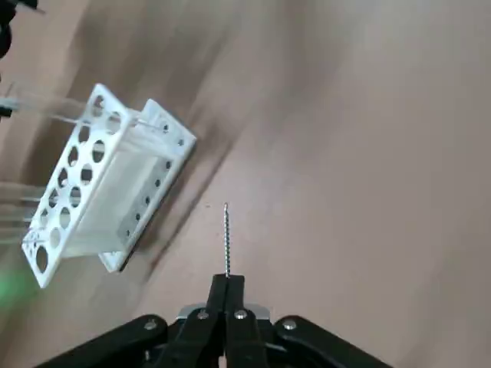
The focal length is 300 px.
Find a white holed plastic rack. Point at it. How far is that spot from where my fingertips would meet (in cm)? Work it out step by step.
Where the fingertips would meet: pixel (230, 289), depth ≈ 15.6 cm
White holed plastic rack: pixel (121, 160), depth ≈ 33.1 cm
Ahead = object depth - fingertip depth = 33.1 - 15.6 = 17.5 cm
Right of the fingertips ≈ -13.1 cm
Down from the fingertips ≈ -8.2 cm
Straight-line distance = √(ahead² + right² + down²) = √(17.5² + (-13.1)² + (-8.2)²) = 23.3 cm
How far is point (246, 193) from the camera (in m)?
0.308
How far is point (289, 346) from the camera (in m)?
0.098
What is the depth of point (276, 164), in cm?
29.3
